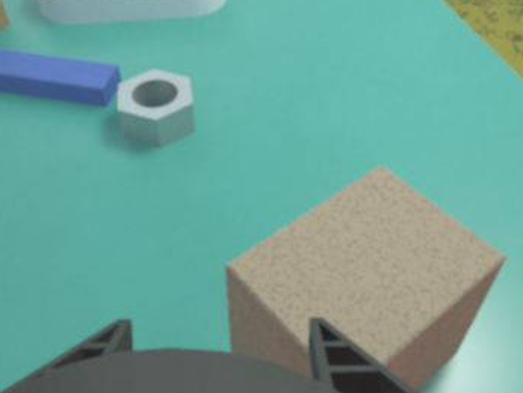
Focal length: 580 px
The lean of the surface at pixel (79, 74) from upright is 90°.
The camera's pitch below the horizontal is 48°.
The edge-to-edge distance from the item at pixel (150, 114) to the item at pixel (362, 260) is 4.7 in.
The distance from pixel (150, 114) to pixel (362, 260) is 6.2 in.
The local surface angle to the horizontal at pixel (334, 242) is 0°.
